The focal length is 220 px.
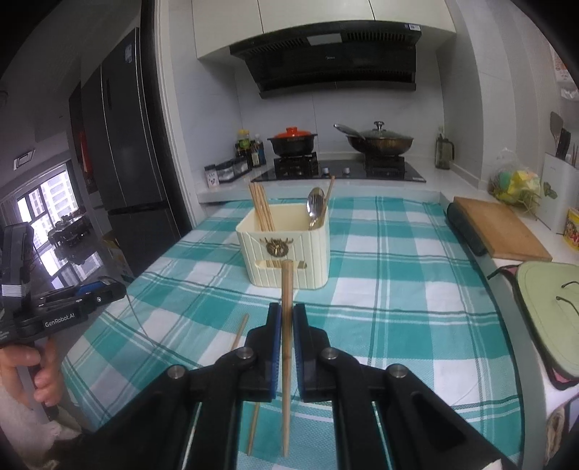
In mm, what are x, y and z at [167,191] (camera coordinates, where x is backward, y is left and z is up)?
(-931, 566, 282)

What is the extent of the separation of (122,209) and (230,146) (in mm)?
830

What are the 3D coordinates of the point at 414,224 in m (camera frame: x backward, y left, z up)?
(-0.563, -0.372, 0.073)

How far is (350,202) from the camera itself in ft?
2.415

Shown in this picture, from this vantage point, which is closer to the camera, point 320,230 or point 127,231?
point 320,230

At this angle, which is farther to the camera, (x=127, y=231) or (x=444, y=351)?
(x=127, y=231)

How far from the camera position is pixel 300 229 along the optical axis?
482 mm

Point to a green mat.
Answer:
[550,311]

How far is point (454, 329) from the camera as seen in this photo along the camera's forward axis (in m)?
0.266

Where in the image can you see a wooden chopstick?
(286, 299)

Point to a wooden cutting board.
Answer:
(501,227)

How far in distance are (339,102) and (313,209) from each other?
1003 millimetres

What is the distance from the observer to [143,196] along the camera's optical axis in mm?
1032

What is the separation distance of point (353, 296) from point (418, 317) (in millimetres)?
125

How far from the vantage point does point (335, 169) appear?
963 mm

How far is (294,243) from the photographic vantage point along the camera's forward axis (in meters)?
0.368

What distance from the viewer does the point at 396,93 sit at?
0.896 metres

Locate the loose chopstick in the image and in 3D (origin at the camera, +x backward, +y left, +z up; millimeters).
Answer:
(241, 329), at (-347, 73, -132)

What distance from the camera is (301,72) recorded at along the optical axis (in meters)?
0.880

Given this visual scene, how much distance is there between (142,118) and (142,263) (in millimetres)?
1039
